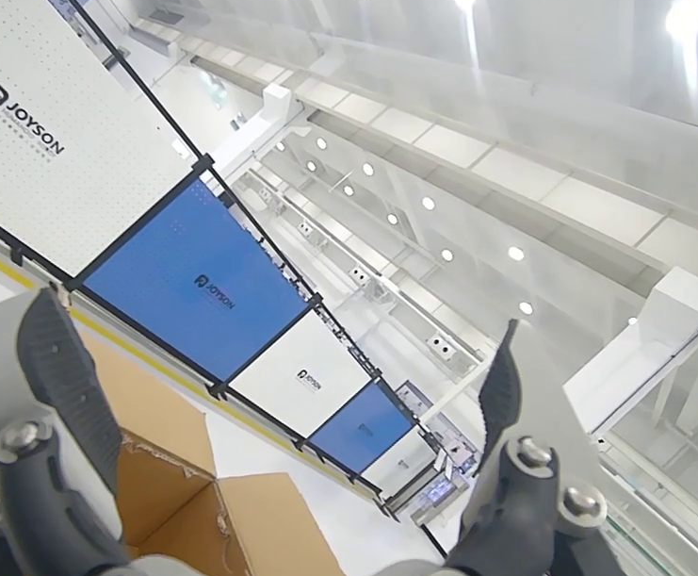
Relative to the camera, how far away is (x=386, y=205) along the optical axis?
1315.5 centimetres

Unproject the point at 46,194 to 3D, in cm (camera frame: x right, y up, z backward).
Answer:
(-153.6, 48.5, -210.3)

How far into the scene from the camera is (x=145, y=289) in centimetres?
271.4

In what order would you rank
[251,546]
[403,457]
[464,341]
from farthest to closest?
[464,341] → [403,457] → [251,546]

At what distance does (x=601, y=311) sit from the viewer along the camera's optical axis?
998.0cm

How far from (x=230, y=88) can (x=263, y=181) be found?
325.5 cm

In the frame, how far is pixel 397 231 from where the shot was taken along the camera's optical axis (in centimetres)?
1305.3

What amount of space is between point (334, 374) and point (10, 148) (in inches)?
124.05

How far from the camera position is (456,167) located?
1068.7 cm

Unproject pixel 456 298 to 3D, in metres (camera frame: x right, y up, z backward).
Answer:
(2.840, -0.286, -12.505)

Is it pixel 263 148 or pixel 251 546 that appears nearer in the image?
pixel 251 546

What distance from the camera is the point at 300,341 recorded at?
3.780 metres

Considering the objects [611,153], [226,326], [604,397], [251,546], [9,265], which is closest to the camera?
[251,546]

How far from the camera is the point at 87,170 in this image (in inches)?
85.28

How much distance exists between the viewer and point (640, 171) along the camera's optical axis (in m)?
9.283

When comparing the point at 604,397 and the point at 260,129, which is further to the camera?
the point at 260,129

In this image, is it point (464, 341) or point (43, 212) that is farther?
point (464, 341)

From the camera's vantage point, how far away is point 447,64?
10504mm

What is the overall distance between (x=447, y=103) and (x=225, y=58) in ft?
23.497

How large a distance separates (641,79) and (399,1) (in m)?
5.206

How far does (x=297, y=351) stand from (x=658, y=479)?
11.845m

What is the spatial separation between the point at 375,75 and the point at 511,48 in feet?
11.824

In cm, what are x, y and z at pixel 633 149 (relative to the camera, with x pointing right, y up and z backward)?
(535.8, 261.9, -915.0)
